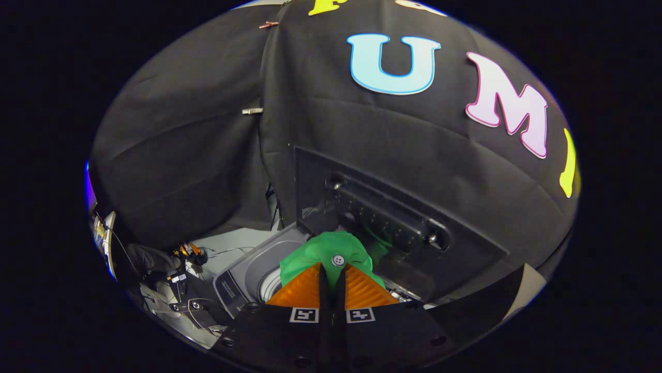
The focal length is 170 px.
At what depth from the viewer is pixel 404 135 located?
1.650 feet

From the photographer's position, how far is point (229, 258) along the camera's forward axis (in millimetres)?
980

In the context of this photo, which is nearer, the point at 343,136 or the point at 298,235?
the point at 298,235

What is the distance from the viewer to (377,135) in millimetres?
559

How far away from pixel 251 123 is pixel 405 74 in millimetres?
767

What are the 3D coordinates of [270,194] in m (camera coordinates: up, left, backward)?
(-0.007, 0.452, -1.120)

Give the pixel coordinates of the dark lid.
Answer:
(393,223)

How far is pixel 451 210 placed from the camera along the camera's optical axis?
1.685 ft

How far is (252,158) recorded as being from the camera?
878 millimetres

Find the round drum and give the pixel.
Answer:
[269,287]

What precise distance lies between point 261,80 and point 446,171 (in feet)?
3.126

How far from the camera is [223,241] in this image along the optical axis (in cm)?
108.2

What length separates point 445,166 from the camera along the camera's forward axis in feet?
1.537

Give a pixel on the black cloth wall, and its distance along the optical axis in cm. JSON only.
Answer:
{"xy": [196, 155], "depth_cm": 65.3}

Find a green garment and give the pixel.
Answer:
(331, 248)

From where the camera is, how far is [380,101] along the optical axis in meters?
0.480

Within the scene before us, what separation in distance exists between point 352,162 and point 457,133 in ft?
1.414

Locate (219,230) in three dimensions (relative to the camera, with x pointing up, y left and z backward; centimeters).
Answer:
(-33.0, 91.1, -108.2)

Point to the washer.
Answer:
(243,274)

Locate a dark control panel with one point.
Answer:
(227, 291)

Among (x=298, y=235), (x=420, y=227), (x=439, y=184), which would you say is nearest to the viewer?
(x=420, y=227)

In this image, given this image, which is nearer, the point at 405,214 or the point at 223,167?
the point at 405,214

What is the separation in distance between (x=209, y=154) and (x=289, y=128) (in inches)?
18.53
